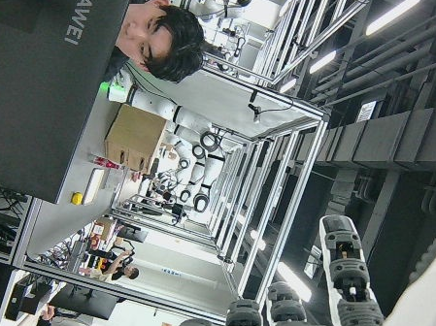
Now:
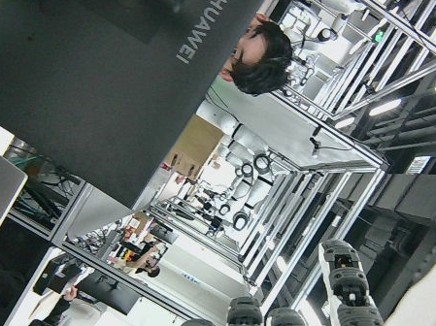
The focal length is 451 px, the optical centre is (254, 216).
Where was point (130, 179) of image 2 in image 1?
[47, 174]
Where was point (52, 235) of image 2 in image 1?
[12, 258]
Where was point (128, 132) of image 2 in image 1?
[34, 127]
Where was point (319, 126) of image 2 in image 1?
[255, 91]
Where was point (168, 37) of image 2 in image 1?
[50, 21]
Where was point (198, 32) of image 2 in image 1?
[81, 10]
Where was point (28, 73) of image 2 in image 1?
out of view
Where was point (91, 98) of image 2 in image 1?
out of view
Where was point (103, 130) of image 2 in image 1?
[7, 130]
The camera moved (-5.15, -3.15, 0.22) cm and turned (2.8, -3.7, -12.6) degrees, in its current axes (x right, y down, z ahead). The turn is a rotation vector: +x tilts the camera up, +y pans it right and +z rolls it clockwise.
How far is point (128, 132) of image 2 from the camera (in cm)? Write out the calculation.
Same point in image 1: (34, 127)
Lens distortion: small
Corrected for the turn = (34, 127) rotated by (-2.8, 3.7, 12.6) degrees = (92, 111)
Shift in x = 92 - 128 = -36 px
Pixels from centre = 92 - 254 = -162 px
Depth = (focal length * move right - pixels from centre * move ahead) / shift = (451 * (-5.15) - (-162) * 0.22) / (-36) = (-2322.65 - (-35.64)) / (-36) = -2287.01 / (-36) = 63.5 cm
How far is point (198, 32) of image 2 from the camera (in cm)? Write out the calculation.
Same point in image 1: (81, 10)
Lens distortion: small
Corrected for the turn = (81, 10) rotated by (-2.8, 3.7, 12.6) degrees = (161, 11)
Shift in x = 161 - 198 = -37 px
Pixels from centre = 161 - 254 = -93 px
Depth = (focal length * move right - pixels from centre * move ahead) / shift = (451 * (-5.15) - (-93) * 0.22) / (-37) = (-2322.65 - (-20.46)) / (-37) = -2302.19 / (-37) = 62.2 cm
